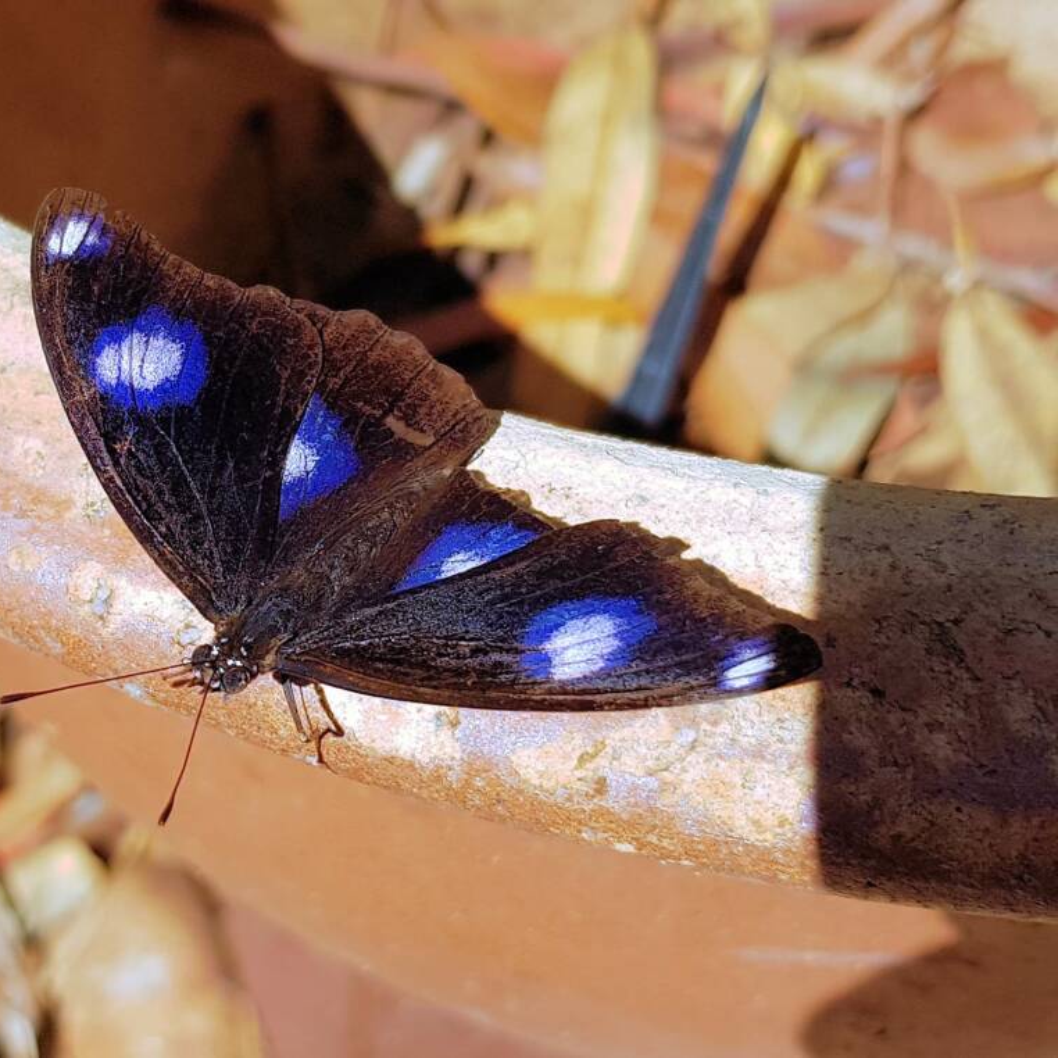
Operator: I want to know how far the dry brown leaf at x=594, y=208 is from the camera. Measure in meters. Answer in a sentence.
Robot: The dry brown leaf at x=594, y=208 has a depth from the camera of 0.241 m.
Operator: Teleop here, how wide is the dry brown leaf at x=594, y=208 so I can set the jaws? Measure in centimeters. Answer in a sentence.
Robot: A gripper closing on the dry brown leaf at x=594, y=208 needs an opening of about 1.3 cm.
